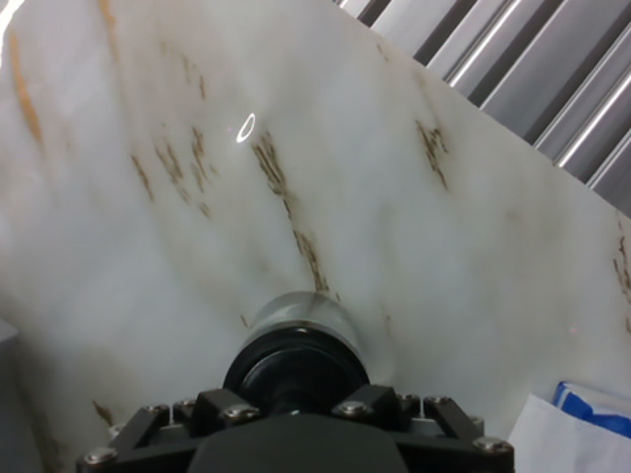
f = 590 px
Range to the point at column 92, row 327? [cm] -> That's 35.5 cm.
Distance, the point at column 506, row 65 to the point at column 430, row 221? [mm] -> Straight line: 101 mm.
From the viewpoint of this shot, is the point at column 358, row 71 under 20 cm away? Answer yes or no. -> No.
